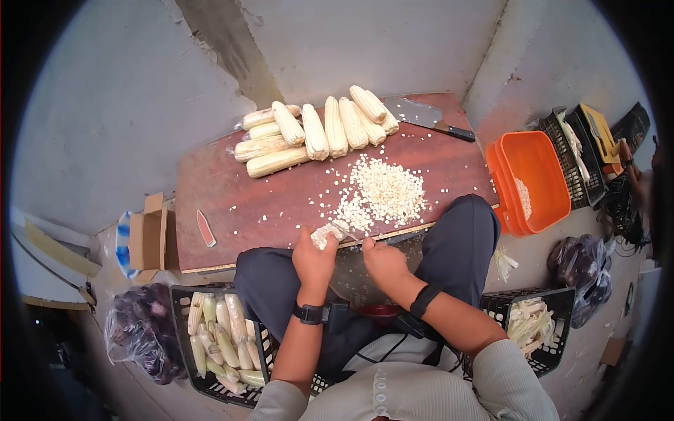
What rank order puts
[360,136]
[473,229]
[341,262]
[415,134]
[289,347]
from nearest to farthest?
[289,347] → [473,229] → [360,136] → [415,134] → [341,262]

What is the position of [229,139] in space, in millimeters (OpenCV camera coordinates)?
(-335, -227, 582)

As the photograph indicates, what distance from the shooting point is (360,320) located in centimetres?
46.9

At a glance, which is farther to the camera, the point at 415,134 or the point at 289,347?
the point at 415,134

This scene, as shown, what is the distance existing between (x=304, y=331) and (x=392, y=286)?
176 millimetres

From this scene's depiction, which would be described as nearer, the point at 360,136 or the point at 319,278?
the point at 319,278

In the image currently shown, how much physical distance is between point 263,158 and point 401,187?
35.1 centimetres

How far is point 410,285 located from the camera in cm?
34.9

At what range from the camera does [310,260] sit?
0.376 m

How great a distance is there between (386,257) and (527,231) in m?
0.440

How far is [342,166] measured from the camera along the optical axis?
21.40 inches

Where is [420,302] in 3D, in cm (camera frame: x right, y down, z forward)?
(14.3, 15.5, 32.5)

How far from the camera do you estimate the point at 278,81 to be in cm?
46.5

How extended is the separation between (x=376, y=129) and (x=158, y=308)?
1079mm

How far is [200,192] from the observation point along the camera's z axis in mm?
556

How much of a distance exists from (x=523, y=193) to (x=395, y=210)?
0.638 m

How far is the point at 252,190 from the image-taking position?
544 mm

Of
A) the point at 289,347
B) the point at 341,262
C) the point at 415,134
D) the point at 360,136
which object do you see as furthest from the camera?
the point at 341,262

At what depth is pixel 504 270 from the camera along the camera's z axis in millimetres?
702

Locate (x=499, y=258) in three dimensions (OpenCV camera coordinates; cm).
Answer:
(69.7, 19.9, 71.2)

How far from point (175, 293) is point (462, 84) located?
4.074ft

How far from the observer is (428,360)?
29.8cm

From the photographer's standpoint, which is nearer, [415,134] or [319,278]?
[319,278]
